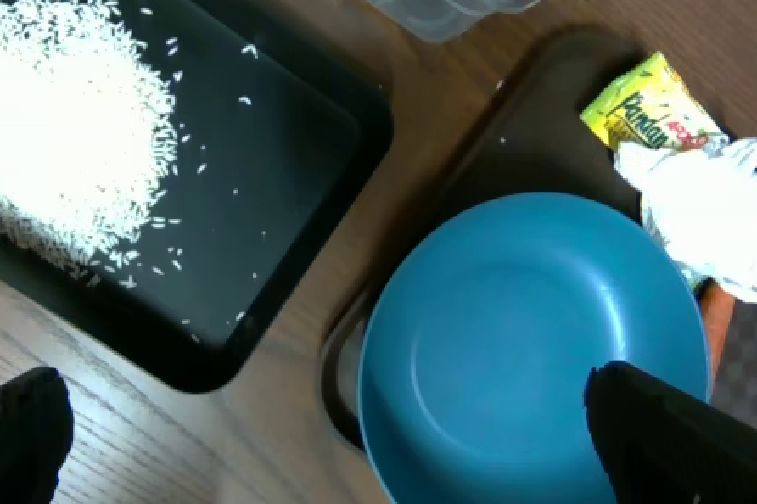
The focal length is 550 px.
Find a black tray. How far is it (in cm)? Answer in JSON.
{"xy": [292, 148], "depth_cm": 32.5}
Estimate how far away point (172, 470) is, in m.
0.31
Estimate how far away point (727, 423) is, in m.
0.07
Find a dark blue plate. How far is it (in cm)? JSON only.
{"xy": [537, 292], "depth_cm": 34.0}
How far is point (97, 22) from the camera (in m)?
0.31
